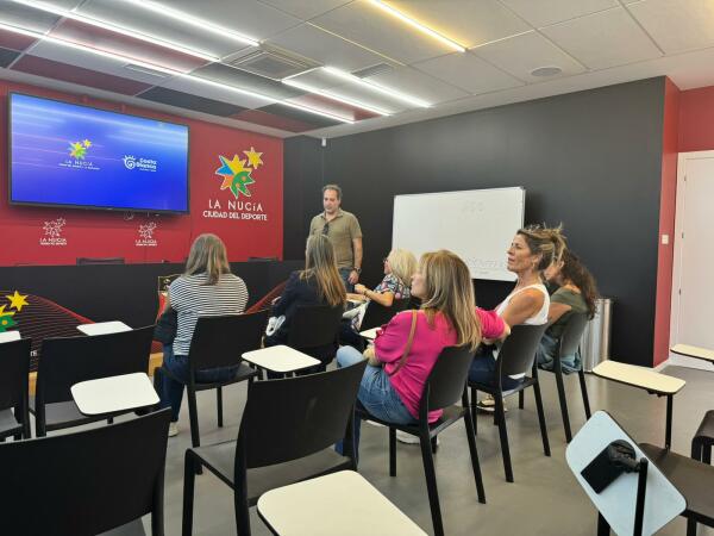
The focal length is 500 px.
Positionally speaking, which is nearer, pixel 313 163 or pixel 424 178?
pixel 424 178

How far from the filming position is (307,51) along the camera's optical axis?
4074mm

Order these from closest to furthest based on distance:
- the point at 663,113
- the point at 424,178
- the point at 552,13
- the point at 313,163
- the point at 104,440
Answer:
1. the point at 104,440
2. the point at 552,13
3. the point at 663,113
4. the point at 424,178
5. the point at 313,163

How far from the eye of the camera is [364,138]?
6.93 metres

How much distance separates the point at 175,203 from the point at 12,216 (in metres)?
1.70

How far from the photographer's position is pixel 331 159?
292 inches

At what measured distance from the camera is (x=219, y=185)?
267 inches

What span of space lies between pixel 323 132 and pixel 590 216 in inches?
149

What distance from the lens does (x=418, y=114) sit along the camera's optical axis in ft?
19.6

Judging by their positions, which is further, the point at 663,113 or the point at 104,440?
the point at 663,113

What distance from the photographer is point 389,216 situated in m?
6.71

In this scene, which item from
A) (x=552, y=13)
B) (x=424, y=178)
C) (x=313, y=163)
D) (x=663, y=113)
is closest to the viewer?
(x=552, y=13)

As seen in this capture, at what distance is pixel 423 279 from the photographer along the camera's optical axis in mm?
2053

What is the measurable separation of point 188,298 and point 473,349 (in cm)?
157

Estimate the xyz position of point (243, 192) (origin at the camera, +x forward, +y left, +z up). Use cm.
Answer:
(704, 161, 107)

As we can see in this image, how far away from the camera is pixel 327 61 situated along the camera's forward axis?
427 centimetres

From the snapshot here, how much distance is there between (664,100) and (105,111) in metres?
5.67

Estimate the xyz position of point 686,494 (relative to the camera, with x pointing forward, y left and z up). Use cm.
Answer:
(141, -93, -64)

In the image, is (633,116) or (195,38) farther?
(633,116)

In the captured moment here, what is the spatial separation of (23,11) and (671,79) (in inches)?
211

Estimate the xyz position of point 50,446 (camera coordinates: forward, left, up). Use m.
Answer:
(0.94, 0.58, -0.34)

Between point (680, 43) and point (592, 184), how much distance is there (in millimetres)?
1455

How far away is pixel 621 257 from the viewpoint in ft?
15.7
